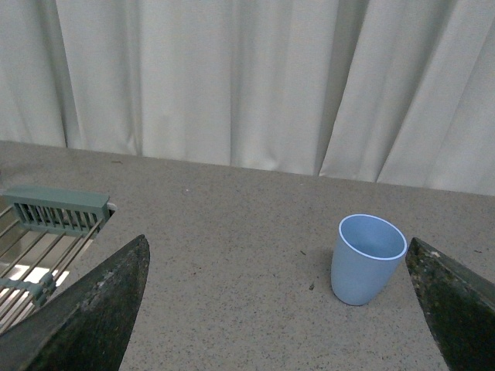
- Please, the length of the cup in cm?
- 11.4 cm
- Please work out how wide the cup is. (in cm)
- 7.0 cm
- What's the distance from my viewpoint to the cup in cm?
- 40.6 cm
